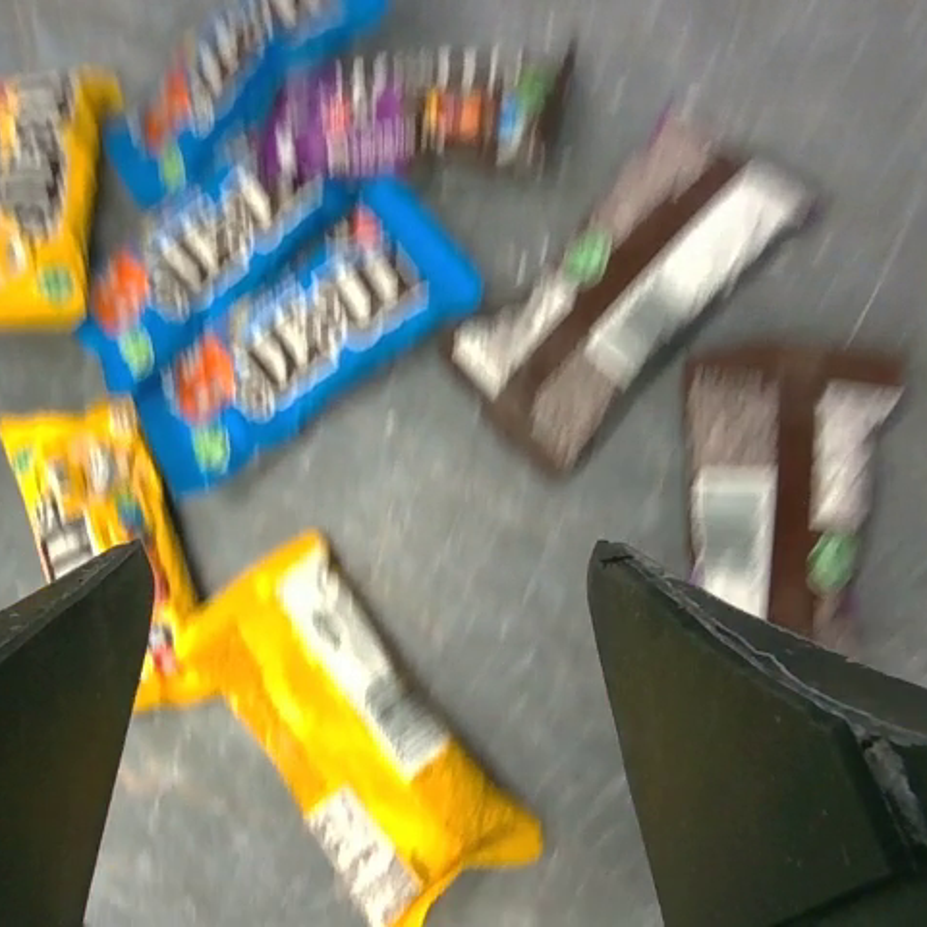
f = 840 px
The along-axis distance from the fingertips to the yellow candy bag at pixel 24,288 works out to 0.194 m.
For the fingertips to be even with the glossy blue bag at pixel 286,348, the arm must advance 0.147 m.
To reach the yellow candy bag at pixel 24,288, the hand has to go left.
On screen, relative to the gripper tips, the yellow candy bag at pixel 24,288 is higher.
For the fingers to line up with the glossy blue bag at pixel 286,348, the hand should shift 0.031 m to the left.
